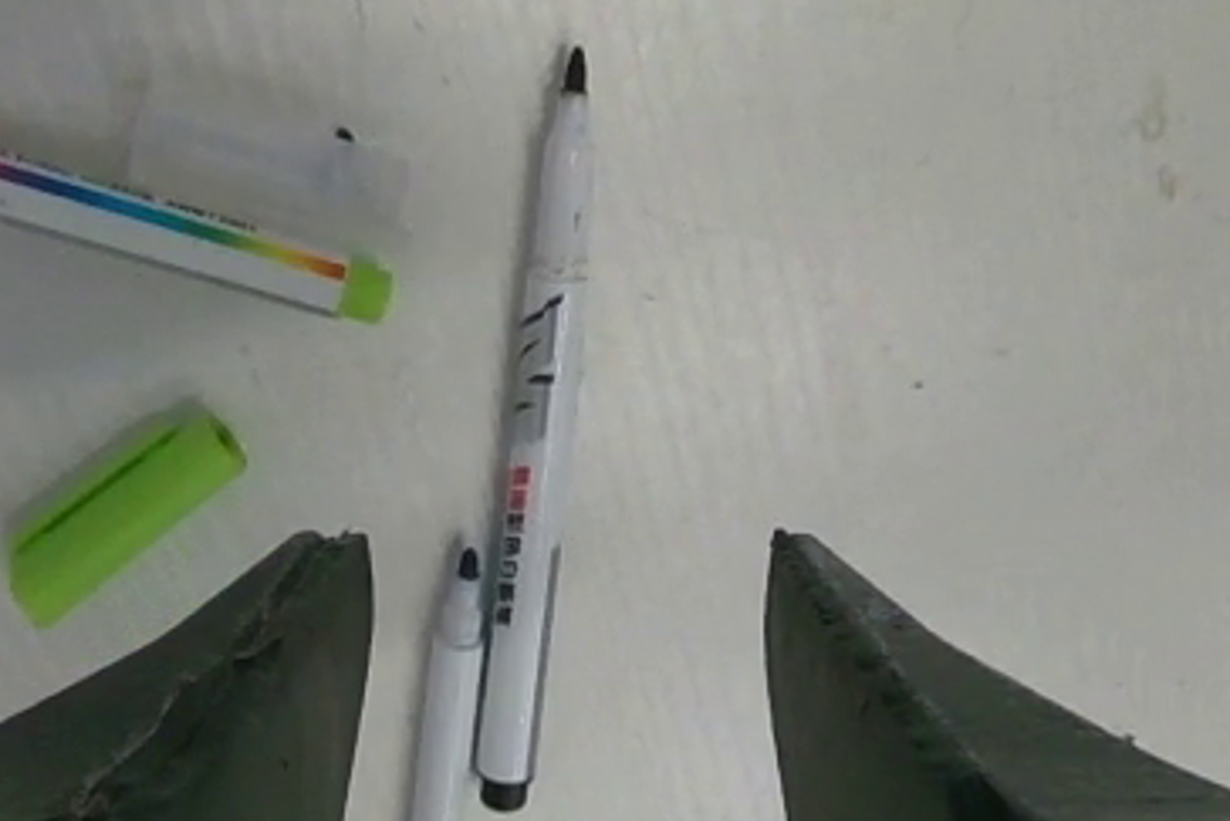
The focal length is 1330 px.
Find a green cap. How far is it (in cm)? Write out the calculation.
Location: (113, 511)
Opposite edges: (15, 589), (220, 424)
Apparent size = sqrt((220 - 15)**2 + (589 - 424)**2) = 263 px
True size ~ 4.1 cm
Distance from the camera = focal length * true size / apparent size = 1330 * 4.1 / 263 = 20.7 cm
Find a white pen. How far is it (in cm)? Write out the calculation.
Location: (549, 336)
Opposite edges: (495, 809), (584, 50)
Apparent size = sqrt((584 - 495)**2 + (809 - 50)**2) = 764 px
True size ~ 13.5 cm
Distance from the camera = focal length * true size / apparent size = 1330 * 13.5 / 764 = 23.5 cm
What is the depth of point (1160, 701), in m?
0.28
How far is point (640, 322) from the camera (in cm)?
22.5
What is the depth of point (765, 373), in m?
0.23
